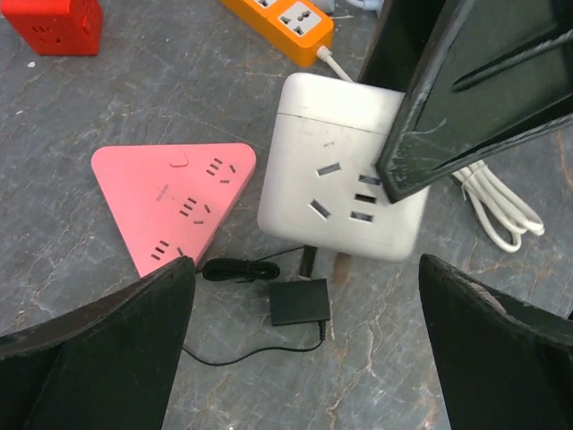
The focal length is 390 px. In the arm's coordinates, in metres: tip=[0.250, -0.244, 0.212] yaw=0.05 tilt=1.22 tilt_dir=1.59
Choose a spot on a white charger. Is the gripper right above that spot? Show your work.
White charger: at (327, 210)
Spot straight below the gripper: (305, 264)
Gap right in the picture ~ 0.007 m
Gap up in the picture ~ 0.014 m
Picture right, in the arm's axes = (cos(yaw), sin(yaw)) = (cos(0.05), sin(0.05)) = (0.999, 0.050)
Picture up, in the arm's axes = (-sin(yaw), cos(yaw)) = (-0.050, 0.999)
Move = gap right * picture right + gap up * picture up = 0.007 * (0.999, 0.050) + 0.014 * (-0.050, 0.999) = (0.006, 0.014) m
Goal = tip + move = (0.250, -0.244) + (0.006, 0.014) = (0.256, -0.230) m
Distance to move = sqrt(0.006**2 + 0.014**2) = 0.015 m
Lined up (within 0.02 m)? 0.015 < 0.02, so yes
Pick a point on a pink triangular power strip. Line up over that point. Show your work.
Pink triangular power strip: at (171, 185)
Spot straight below the gripper: (305, 264)
Gap right in the picture ~ -0.103 m
Gap up in the picture ~ 0.100 m
Picture right, in the arm's axes = (cos(yaw), sin(yaw)) = (cos(0.05), sin(0.05)) = (0.999, 0.050)
Picture up, in the arm's axes = (-sin(yaw), cos(yaw)) = (-0.050, 0.999)
Move = gap right * picture right + gap up * picture up = -0.103 * (0.999, 0.050) + 0.100 * (-0.050, 0.999) = (-0.108, 0.095) m
Goal = tip + move = (0.250, -0.244) + (-0.108, 0.095) = (0.142, -0.149) m
Distance to move = sqrt((-0.108)**2 + 0.095**2) = 0.144 m
Lined up already (within 0.02 m)? 0.144 >= 0.02, so no
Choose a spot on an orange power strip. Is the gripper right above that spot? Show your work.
Orange power strip: at (289, 21)
Spot straight below the gripper: (305, 264)
Gap right in the picture ~ -0.006 m
Gap up in the picture ~ 0.285 m
Picture right, in the arm's axes = (cos(yaw), sin(yaw)) = (cos(0.05), sin(0.05)) = (0.999, 0.050)
Picture up, in the arm's axes = (-sin(yaw), cos(yaw)) = (-0.050, 0.999)
Move = gap right * picture right + gap up * picture up = -0.006 * (0.999, 0.050) + 0.285 * (-0.050, 0.999) = (-0.020, 0.284) m
Goal = tip + move = (0.250, -0.244) + (-0.020, 0.284) = (0.230, 0.040) m
Distance to move = sqrt((-0.020)**2 + 0.284**2) = 0.285 m
Lined up (within 0.02 m)? 0.285 >= 0.02, so no
